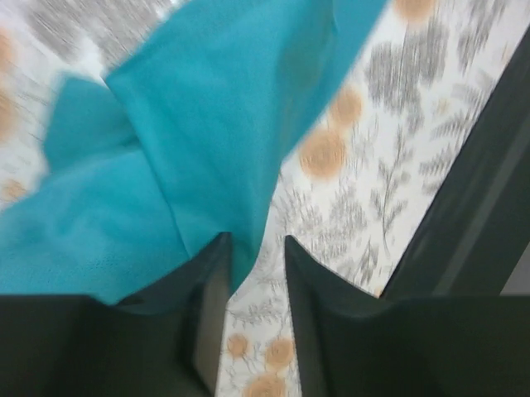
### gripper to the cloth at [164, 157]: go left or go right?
left

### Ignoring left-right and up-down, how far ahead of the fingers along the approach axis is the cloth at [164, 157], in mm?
35 mm

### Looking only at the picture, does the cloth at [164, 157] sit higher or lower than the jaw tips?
higher

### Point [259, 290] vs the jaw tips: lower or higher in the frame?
lower

